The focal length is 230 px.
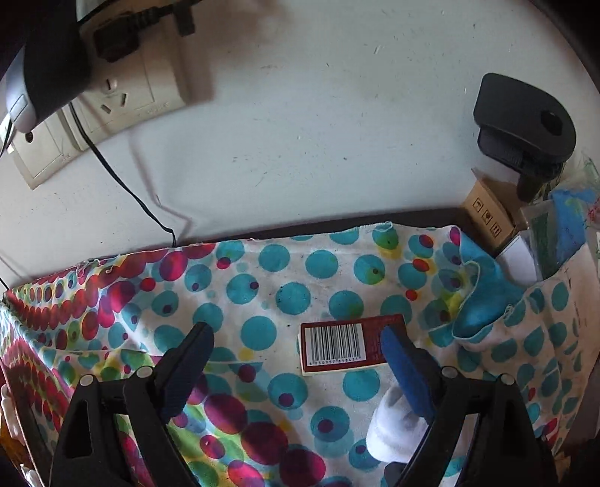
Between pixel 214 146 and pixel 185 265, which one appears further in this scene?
pixel 185 265

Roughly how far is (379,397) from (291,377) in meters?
0.058

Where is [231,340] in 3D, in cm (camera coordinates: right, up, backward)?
(-4.4, -5.6, -14.5)

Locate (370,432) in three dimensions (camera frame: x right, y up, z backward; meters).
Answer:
(0.038, -0.090, -0.089)

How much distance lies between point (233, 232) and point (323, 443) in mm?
178

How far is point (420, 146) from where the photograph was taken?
0.472 ft

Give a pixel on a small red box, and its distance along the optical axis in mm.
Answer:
[345, 344], 114 mm

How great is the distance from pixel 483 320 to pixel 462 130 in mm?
148

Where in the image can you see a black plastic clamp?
(525,124)

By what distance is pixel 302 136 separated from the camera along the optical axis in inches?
5.22

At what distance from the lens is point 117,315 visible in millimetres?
148

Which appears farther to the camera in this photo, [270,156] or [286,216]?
[286,216]

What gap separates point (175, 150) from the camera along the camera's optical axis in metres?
0.122

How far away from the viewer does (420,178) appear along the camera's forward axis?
17.3 centimetres

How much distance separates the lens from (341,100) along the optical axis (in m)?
0.113

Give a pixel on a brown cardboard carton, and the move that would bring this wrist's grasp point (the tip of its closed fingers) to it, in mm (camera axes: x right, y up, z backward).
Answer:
(487, 213), offset (207, 83, -51)

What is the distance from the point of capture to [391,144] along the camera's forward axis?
14.3 centimetres

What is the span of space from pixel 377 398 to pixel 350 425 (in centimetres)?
2.5

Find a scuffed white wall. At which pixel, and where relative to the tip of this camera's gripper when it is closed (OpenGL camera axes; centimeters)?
[319,124], offset (1.5, 11.9, 0.4)

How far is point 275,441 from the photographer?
10.6cm

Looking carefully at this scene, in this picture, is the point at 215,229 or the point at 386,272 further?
the point at 215,229
